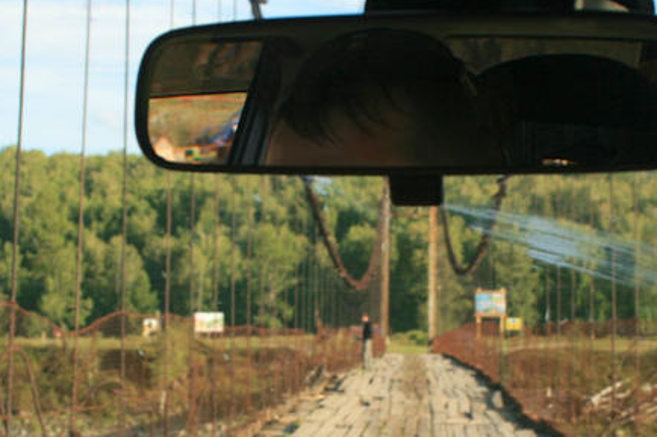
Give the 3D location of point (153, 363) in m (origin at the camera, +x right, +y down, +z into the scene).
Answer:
(-1.79, 1.49, 11.97)

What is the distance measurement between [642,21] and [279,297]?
103 ft

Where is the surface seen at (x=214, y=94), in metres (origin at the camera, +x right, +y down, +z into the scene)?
(-0.16, -0.18, 1.70)

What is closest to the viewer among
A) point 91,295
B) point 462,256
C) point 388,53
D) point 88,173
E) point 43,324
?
point 388,53

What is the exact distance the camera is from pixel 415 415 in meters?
15.7

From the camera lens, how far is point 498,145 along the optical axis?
1556mm

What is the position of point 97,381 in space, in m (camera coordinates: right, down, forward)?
(-1.72, 1.22, 8.70)

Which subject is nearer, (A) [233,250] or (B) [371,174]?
(B) [371,174]

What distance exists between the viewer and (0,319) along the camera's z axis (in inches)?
305

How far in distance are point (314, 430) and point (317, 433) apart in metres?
0.46

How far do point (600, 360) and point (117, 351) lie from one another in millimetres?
8817

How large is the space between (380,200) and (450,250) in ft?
13.2

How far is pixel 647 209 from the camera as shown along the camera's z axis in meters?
17.4

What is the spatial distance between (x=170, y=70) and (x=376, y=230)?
120 feet

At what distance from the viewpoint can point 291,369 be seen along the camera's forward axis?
19105 millimetres

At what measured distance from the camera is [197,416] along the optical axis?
11094 mm

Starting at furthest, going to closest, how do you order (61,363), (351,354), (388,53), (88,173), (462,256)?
(462,256) > (351,354) > (88,173) > (61,363) > (388,53)

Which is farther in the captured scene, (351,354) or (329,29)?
(351,354)

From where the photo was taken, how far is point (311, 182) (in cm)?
1924

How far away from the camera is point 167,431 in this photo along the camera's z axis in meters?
8.80

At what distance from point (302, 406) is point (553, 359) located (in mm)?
4147

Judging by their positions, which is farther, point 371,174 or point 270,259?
point 270,259

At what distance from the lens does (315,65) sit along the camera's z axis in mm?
1519
